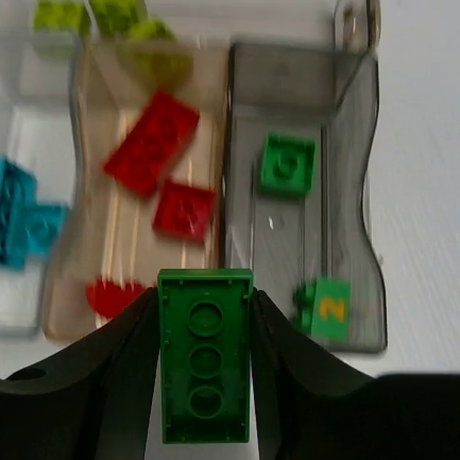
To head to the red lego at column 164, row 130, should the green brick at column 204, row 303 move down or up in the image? up
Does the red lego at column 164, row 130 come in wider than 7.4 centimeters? nope
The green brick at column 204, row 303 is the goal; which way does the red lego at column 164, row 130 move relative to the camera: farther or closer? closer
